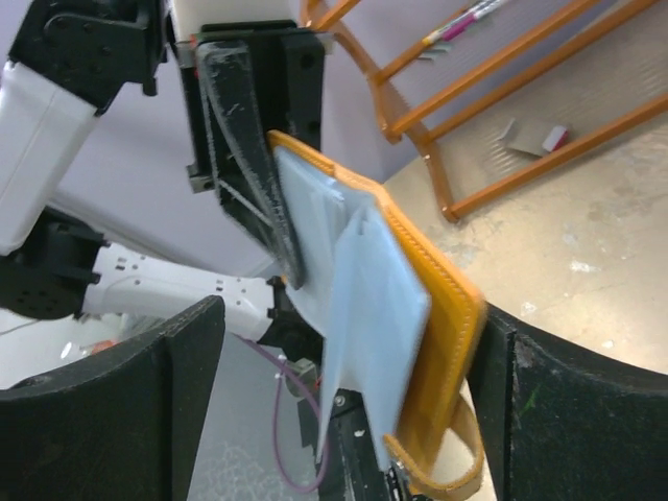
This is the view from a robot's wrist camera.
Prompt: Tell me if the spot at pixel <99, 398> is farther away than the spot at pixel <55, 80>. Yes or no?
Response: no

Prompt: Tell me if the spot at pixel <643, 220> is farther away than the spot at pixel <102, 67>. Yes or no?
Response: yes

Prompt: Tell me if the spot at pixel <199, 117> is farther away than the spot at pixel <348, 72>. Yes or no?
Response: no

Prompt: Estimate how far from the lens the spot at pixel <528, 104> is. [cm] Just the number.
Response: 57.4

Prompt: What distance is there between the spot at pixel <55, 80> and the spot at pixel <199, 117>? [cm] Just the number.
Response: 11.1

